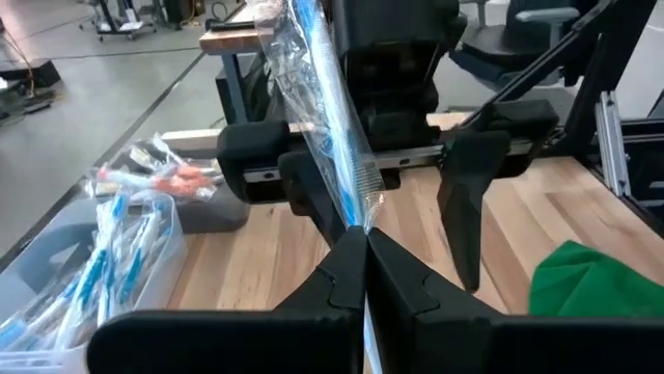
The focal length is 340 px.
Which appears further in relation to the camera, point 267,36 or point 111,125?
point 111,125

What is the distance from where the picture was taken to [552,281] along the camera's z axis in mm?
355

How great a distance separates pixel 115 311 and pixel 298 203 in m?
0.269

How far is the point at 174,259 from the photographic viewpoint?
410mm

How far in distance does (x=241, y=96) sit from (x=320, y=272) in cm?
161.2

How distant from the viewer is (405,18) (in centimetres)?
14.8

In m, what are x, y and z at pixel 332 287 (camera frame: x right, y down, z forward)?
(0.000, 0.020, 0.068)

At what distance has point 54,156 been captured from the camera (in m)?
2.456

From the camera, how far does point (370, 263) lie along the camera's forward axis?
0.087m

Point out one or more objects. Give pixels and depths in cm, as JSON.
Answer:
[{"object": "blue toothbrush", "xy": [331, 114], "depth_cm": 11.7}]

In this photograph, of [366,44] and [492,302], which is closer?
[366,44]

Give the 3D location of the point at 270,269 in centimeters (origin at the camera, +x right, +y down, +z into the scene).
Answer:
(-7.8, 9.8, 41.3)

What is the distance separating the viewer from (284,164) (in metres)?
0.172

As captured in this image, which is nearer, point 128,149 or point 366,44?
point 366,44

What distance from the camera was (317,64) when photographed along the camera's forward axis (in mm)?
120

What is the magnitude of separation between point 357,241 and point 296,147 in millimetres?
102

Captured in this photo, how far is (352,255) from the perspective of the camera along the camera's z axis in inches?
3.32

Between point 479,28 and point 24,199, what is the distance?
121.26 inches
